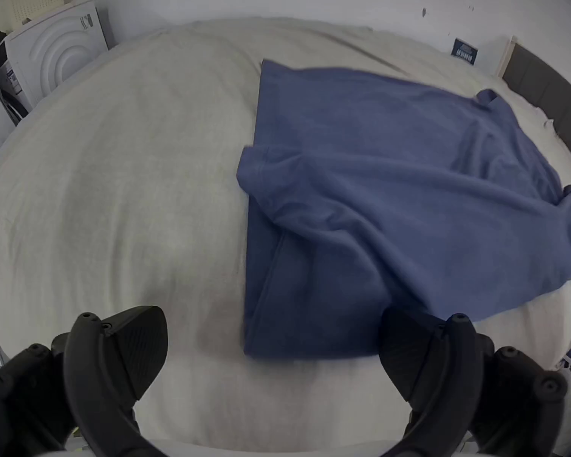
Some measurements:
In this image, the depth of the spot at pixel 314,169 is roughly 0.155 m.
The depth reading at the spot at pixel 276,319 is 0.110 m.
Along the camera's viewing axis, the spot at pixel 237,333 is 0.108 m out.
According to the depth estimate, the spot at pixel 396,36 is 0.572 m from the camera.
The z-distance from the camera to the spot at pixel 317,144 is 0.173 m.
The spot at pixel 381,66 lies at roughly 0.291 m from the camera.
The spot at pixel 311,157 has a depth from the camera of 0.160 m.
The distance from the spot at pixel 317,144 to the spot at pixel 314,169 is 0.035 m.
